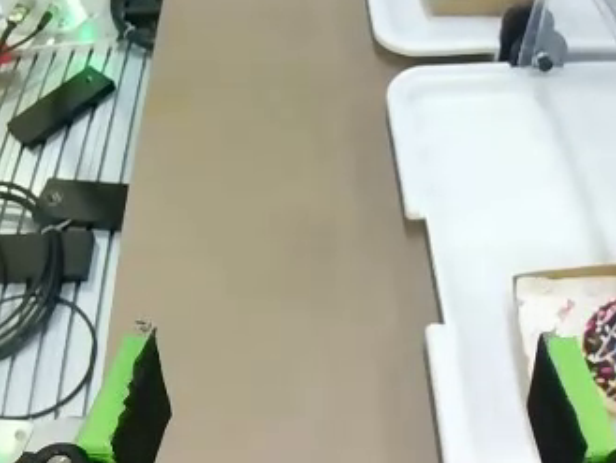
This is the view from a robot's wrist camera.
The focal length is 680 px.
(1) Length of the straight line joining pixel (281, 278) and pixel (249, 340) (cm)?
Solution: ~5.9 cm
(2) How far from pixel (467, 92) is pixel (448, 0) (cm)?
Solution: ~13.5 cm
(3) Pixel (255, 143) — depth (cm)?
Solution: ~62.5 cm
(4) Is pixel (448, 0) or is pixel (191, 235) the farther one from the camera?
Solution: pixel (448, 0)
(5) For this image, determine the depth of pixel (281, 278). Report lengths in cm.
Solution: ~53.7 cm
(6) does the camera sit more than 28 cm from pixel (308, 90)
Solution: yes
